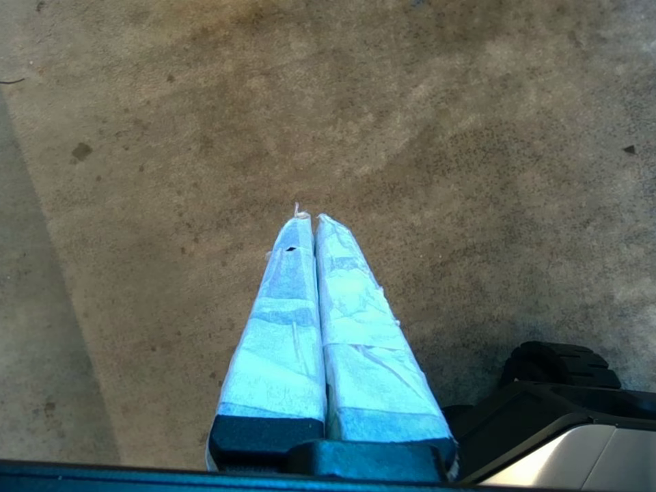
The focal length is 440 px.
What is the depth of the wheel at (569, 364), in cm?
49.1
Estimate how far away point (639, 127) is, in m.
0.54
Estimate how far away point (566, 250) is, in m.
0.55
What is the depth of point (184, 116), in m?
0.53
